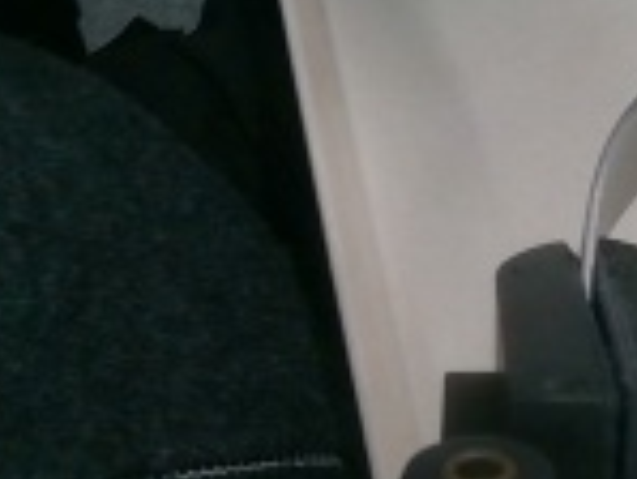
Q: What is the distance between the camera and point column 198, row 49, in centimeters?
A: 34.0 centimeters
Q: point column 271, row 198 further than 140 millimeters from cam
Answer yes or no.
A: Yes
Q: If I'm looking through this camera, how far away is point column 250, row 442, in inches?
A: 7.8 inches
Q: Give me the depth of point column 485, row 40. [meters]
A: 0.233 meters
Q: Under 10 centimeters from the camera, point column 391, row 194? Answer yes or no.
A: No
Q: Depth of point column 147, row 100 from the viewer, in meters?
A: 0.309 meters
